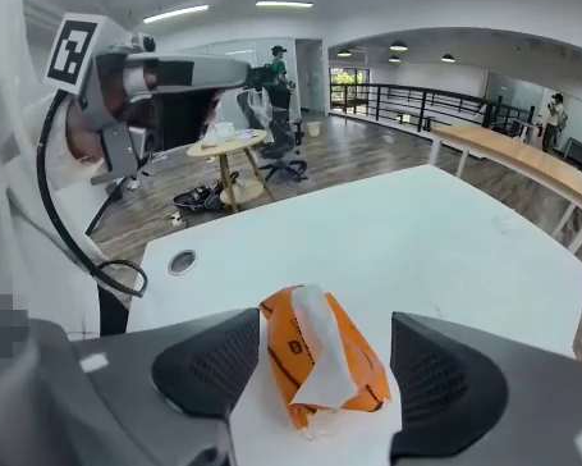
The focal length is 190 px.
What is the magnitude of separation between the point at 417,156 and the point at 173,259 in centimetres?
289.7

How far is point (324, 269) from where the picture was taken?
1.012 ft

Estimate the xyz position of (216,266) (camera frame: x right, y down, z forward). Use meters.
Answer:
(-0.137, 0.062, 0.352)

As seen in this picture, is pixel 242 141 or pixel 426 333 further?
pixel 242 141

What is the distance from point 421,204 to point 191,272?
1.690ft

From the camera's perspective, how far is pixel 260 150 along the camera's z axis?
1.77m

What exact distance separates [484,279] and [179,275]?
534mm

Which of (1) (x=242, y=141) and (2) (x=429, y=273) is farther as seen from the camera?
(1) (x=242, y=141)

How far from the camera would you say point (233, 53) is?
10.506 feet

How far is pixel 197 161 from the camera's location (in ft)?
10.01

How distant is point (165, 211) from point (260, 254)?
2150 millimetres

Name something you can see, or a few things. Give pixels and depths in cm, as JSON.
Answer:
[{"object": "white tissue", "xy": [317, 343], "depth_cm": 14.6}, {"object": "orange tissue pack", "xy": [360, 379], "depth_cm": 12.8}]

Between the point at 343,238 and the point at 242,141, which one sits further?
the point at 242,141

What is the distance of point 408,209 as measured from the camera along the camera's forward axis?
0.38 m

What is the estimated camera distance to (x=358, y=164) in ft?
7.18

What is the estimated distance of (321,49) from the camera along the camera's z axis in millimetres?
3500

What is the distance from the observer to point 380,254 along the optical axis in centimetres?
30.8

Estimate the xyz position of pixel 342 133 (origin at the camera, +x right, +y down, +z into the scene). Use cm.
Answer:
(91.5, -187.0, 325.0)
